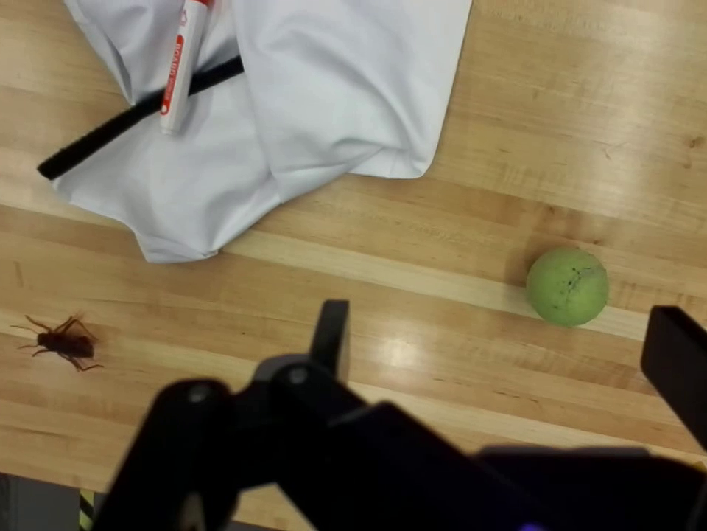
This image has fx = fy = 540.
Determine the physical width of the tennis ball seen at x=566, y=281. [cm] 6.4 cm
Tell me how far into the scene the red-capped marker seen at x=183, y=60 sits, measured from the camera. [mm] 400 mm
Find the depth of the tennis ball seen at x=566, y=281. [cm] 42.2 cm
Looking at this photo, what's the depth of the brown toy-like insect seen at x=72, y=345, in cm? 50.2 cm
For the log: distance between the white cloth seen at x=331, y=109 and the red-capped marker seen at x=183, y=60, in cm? 11.4 cm
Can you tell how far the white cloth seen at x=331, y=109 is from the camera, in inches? 16.0 in
